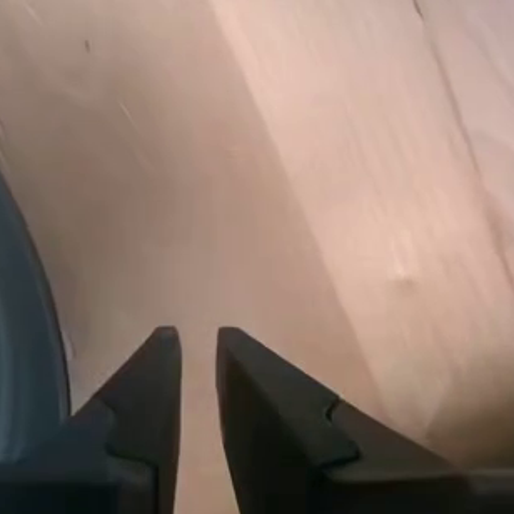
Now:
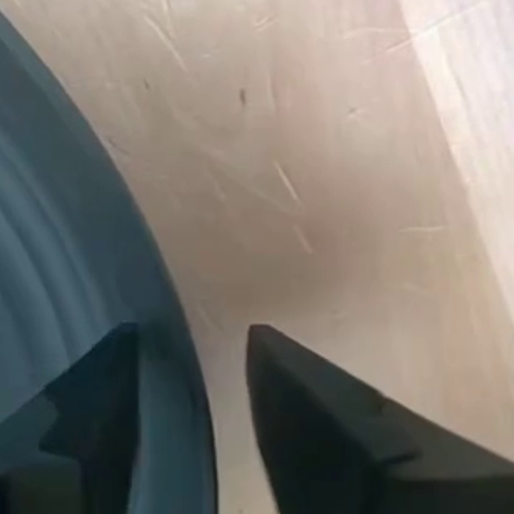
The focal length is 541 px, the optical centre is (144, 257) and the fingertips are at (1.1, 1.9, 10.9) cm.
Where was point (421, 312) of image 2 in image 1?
[235, 214]
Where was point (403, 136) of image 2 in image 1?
[212, 75]
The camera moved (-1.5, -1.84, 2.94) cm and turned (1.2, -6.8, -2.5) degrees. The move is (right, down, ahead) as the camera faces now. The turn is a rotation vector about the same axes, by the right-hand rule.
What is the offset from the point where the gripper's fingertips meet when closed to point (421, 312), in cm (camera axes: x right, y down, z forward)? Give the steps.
Same point in image 1: (235, 214)
Lens distortion: small
Corrected for the turn = (235, 214) rotated by (-1.2, 6.8, 2.5) degrees = (304, 230)
Shift in x = 304 − 421 = -117 px
Pixels from centre = 304 − 144 = 160 px
Depth = (focal length × move right − pixels from centre × move ahead) ÷ shift = (541 × (-1.5) − 160 × 2.94) ÷ (-117) = (-811.5 − 470.4) ÷ (-117) = -1281.9 ÷ (-117) = 11.0 cm
Right of the camera = (x − centre x) × depth ÷ focal length = (421 − 144) × 11.0 ÷ 541 = 5.6 cm
Down from the camera = (y − centre y) × depth ÷ focal length = (312 − 257) × 11.0 ÷ 541 = 1.1 cm
Offset = (right, down, depth) − fingertips = (5.6, 1.1, 11.0) − (1.1, 1.9, 10.9) = (4.5, -0.8, 0.1) cm
Is that point where the fingertips would close? maybe
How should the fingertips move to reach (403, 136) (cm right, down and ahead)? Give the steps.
Same point in image 1: (212, 75)
Lens distortion: small
Corrected for the turn = (212, 75) rotated by (-1.2, 6.8, 2.5) degrees = (286, 88)
Shift in x = 286 − 403 = -117 px
Pixels from centre = 286 − 144 = 142 px
Depth = (focal length × move right − pixels from centre × move ahead) ÷ shift = (541 × (-1.5) − 142 × 2.94) ÷ (-117) = (-811.5 − 417.48) ÷ (-117) = -1228.98 ÷ (-117) = 10.5 cm
Right of the camera = (x − centre x) × depth ÷ focal length = (403 − 144) × 10.5 ÷ 541 = 5.0 cm
Down from the camera = (y − centre y) × depth ÷ focal length = (136 − 257) × 10.5 ÷ 541 = -2.3 cm
Offset = (right, down, depth) − fingertips = (5.0, -2.3, 10.5) − (1.1, 1.9, 10.9) = (3.9, -4.2, -0.4) cm
Is that point where the fingertips would close? no
